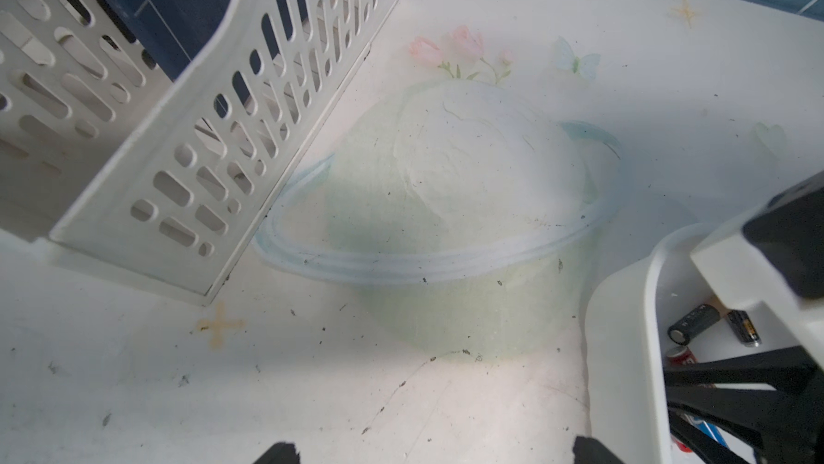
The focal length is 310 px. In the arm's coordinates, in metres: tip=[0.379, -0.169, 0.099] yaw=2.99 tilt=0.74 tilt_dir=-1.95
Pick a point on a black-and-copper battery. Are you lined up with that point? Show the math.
Black-and-copper battery: pixel (704, 317)
Where the gripper would land, going straight down: (404, 397)
Error right in the image ≈ 0.199 m
Error up in the image ≈ 0.044 m
Image right, in the arm's axes = (cos(yaw), sin(yaw)) = (cos(2.99), sin(2.99)) = (-0.989, 0.151)
Image up, in the arm's axes = (-sin(yaw), cos(yaw)) = (-0.151, -0.989)
Move = error right × image right + error up × image up = 0.199 × (-0.989, 0.151) + 0.044 × (-0.151, -0.989) = (-0.203, -0.013) m
Target = tip + move = (0.379, -0.169) + (-0.203, -0.013) = (0.176, -0.182) m
Distance to move = √((-0.203)² + (-0.013)²) = 0.203 m
Lined up (within 0.02 m)? 0.203 ≥ 0.02, so no
